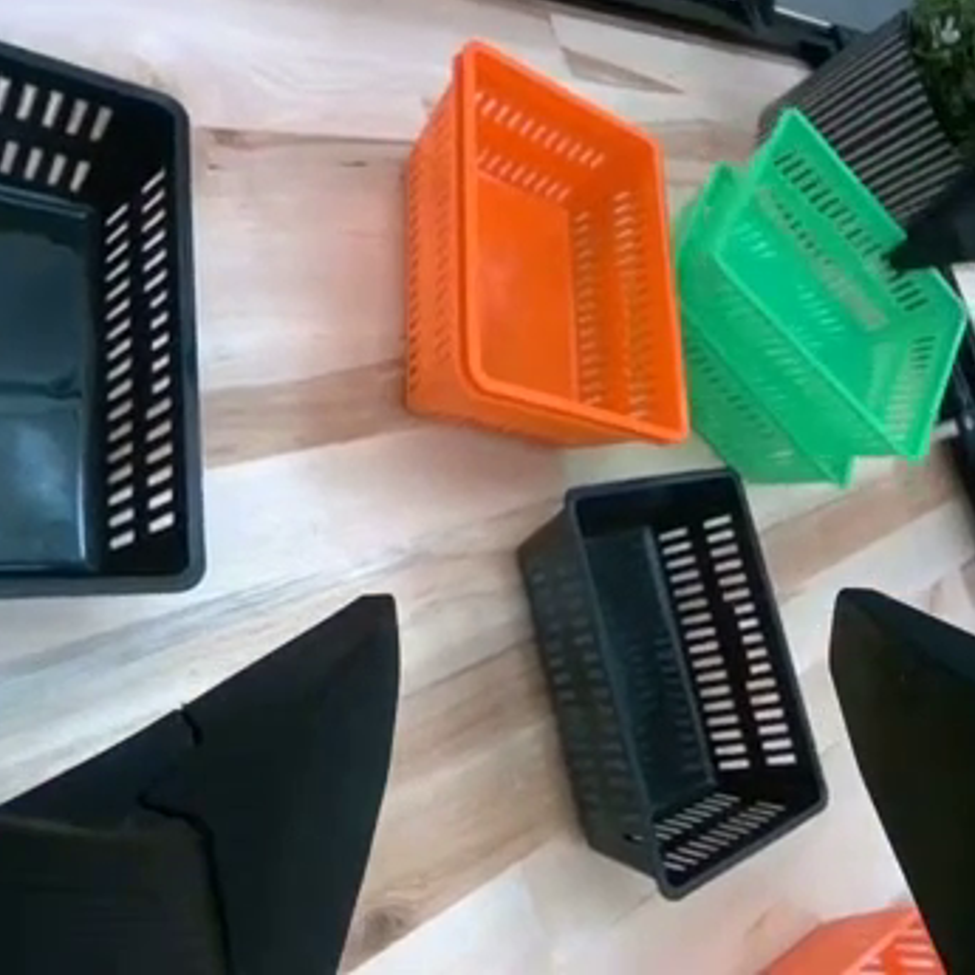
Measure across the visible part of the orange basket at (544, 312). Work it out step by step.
Physical size ≈ 16.2 cm
Edges: (548, 80), (548, 439)
Apparent size = 439 − 80 = 359 px
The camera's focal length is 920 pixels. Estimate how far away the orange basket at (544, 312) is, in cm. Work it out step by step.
Distance = focal length × physical size ÷ apparent size = 920 × 16.2 ÷ 359 = 41.5 cm
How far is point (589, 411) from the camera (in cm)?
36.9
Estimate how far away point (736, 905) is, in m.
0.429
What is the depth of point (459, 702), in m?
0.360
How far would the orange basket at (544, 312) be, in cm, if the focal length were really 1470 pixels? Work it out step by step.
Distance = focal length × physical size ÷ apparent size = 1470 × 16.2 ÷ 359 = 66.3 cm
